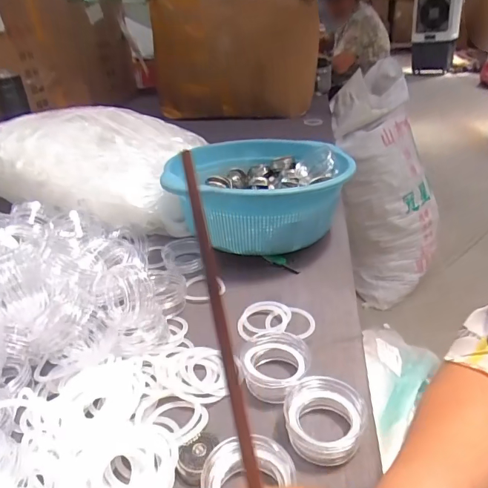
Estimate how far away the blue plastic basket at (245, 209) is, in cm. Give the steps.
Endpoints: (161, 175), (352, 175)
Physical span ≈ 30.5 cm
Apparent span = 352 − 161 = 191 px
Focal length ≈ 420 px
Distance = focal length × physical span ÷ apparent span = 420 × 30.5 ÷ 191 = 67.1 cm
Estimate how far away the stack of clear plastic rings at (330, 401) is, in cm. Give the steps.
Endpoints: (325, 376), (325, 466)
Physical span ≈ 7.9 cm
Apparent span = 466 − 376 = 90 px
Distance = focal length × physical span ÷ apparent span = 420 × 7.9 ÷ 90 = 36.9 cm
